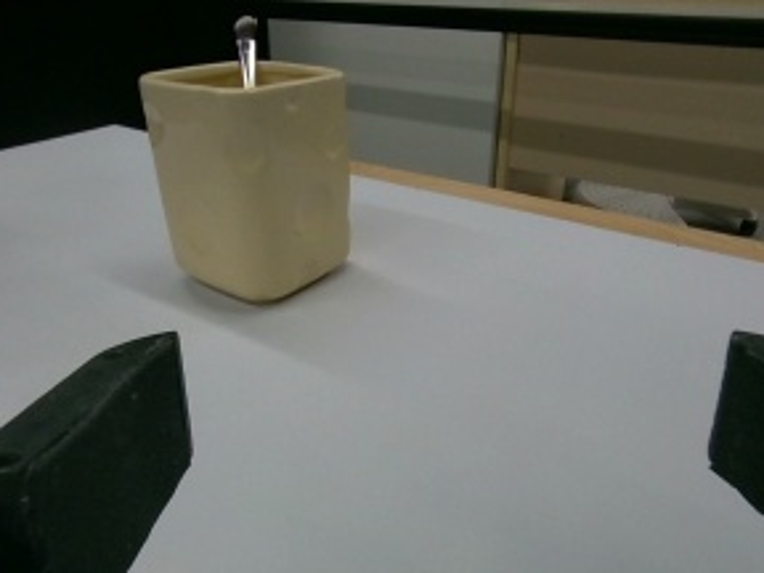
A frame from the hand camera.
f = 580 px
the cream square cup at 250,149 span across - 9.7 cm.
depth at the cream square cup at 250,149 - 25.9 cm.
